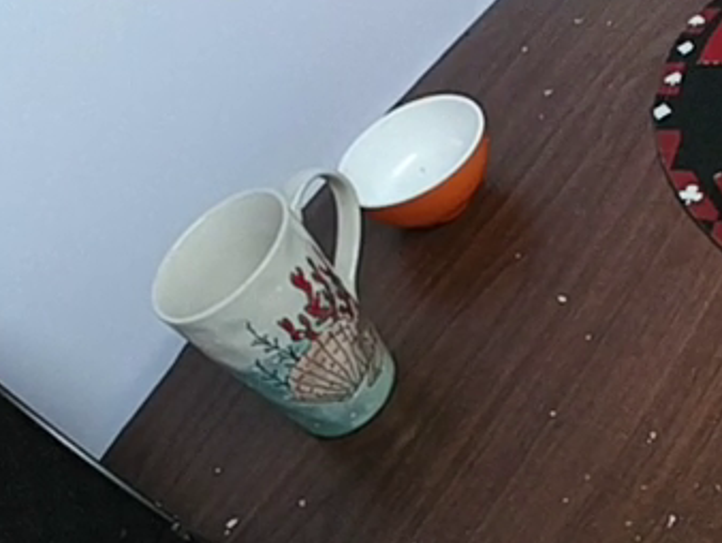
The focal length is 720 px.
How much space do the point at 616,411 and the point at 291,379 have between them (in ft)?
0.576

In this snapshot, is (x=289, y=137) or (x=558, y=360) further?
(x=289, y=137)

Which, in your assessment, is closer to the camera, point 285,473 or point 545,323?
point 545,323

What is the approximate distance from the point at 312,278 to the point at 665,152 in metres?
0.257

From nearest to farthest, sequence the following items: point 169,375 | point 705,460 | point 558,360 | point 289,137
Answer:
point 705,460
point 558,360
point 169,375
point 289,137

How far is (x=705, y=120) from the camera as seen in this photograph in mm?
452

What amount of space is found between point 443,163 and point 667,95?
0.585 ft

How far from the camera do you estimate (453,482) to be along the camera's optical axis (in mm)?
375

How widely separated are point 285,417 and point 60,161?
0.254m

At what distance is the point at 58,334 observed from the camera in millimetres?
531

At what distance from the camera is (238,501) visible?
1.472 ft

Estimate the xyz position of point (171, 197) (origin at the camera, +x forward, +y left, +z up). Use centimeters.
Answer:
(57.1, 15.4, 6.1)

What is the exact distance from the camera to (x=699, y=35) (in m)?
0.520

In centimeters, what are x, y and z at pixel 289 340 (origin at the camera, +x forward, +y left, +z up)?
(37.4, 3.8, -3.6)

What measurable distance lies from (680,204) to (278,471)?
0.307 m

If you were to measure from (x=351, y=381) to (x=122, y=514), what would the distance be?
16.4 cm

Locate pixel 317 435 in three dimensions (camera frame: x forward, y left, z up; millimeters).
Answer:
(443, 28, -102)

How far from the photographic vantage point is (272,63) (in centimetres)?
60.3

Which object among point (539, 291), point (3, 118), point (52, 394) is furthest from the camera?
point (52, 394)

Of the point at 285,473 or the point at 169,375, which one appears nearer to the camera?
the point at 285,473

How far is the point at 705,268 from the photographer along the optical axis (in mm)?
379

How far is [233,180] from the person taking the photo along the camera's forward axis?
604mm

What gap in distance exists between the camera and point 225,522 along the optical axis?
17.39 inches
